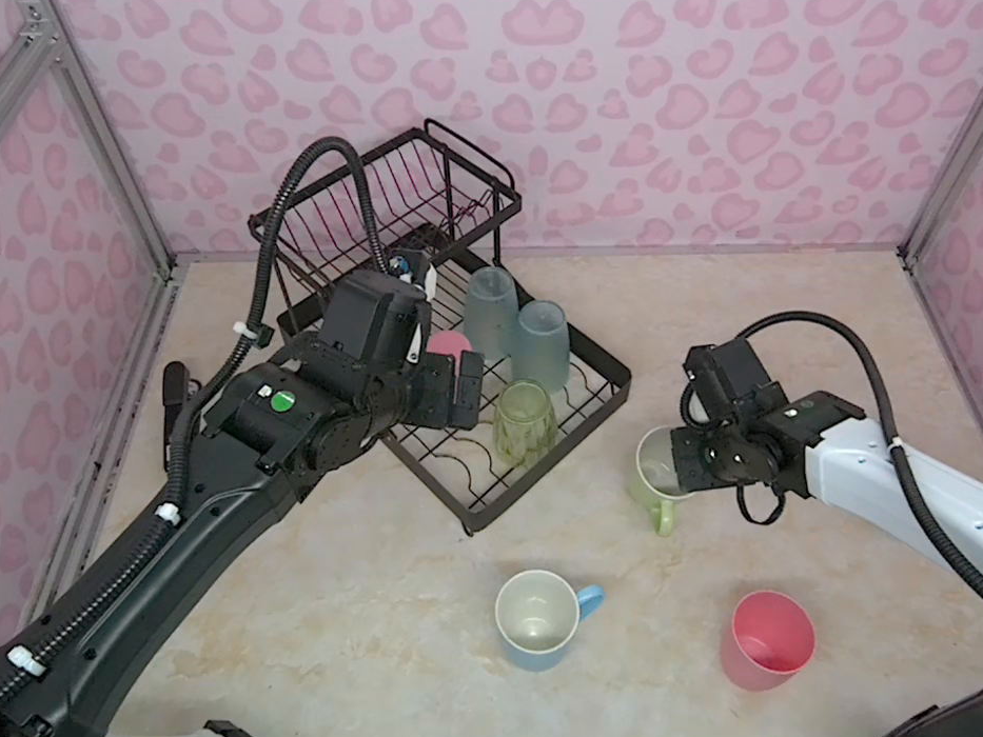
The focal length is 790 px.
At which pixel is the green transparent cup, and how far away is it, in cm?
(526, 421), 91.7 cm
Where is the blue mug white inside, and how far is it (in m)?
(537, 614), 0.860 m
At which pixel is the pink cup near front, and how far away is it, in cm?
(769, 639), 84.8 cm
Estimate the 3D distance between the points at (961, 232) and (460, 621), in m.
0.91
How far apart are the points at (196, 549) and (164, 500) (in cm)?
3.6
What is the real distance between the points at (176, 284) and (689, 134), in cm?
80.2
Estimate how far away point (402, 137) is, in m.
1.03
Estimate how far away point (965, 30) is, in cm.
98.9
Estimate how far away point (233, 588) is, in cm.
89.7
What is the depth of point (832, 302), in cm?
117.6
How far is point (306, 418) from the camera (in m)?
0.49
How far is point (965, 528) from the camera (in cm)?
50.0
